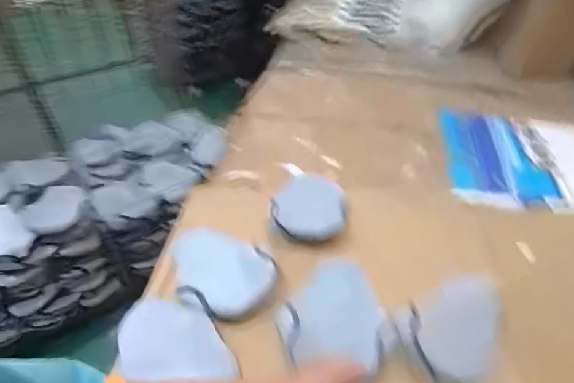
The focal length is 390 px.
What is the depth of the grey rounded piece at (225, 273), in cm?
84.4
